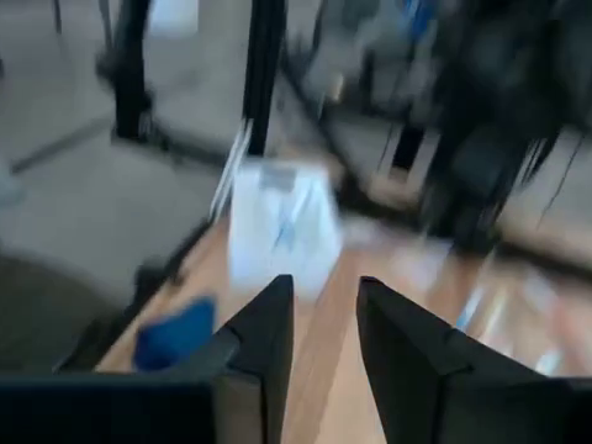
The camera depth at the spot at x=215, y=93 is 3032 millimetres.
Of the two, the spot at x=435, y=349 and the spot at x=146, y=328, the one nearest the camera is the spot at x=435, y=349.
Of the spot at x=5, y=68 and the spot at x=572, y=301, the lower depth value goes to the spot at x=572, y=301.
The 3D distance between the spot at x=215, y=93 and the spot at x=5, y=68 comes to 1490 millimetres.
The actual distance between the spot at x=127, y=46 and the spot at x=344, y=193 is close to 430 millimetres.
The distance separating the spot at x=572, y=301 and the spot at x=435, y=349 is roughly 662 millimetres.
The spot at x=127, y=46 lies at roughly 640 millimetres from the camera.
The z-distance from the camera to the spot at x=344, y=193 is 694 millimetres.
